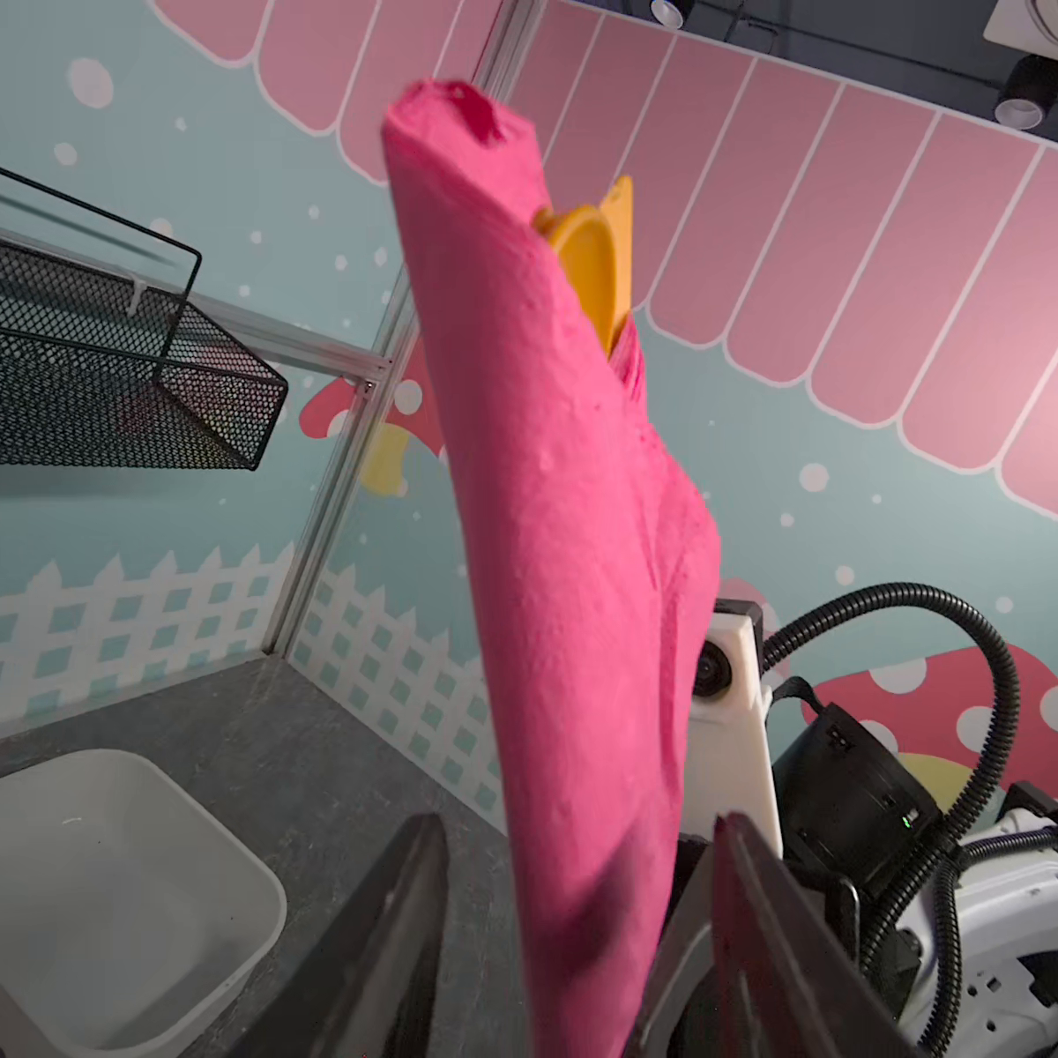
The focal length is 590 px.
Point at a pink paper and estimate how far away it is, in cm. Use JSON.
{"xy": [591, 534], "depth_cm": 8.1}
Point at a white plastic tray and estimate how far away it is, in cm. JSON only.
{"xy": [97, 912], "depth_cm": 47.2}
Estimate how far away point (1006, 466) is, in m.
0.622
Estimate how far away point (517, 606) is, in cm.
7.9
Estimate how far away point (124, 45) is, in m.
0.461
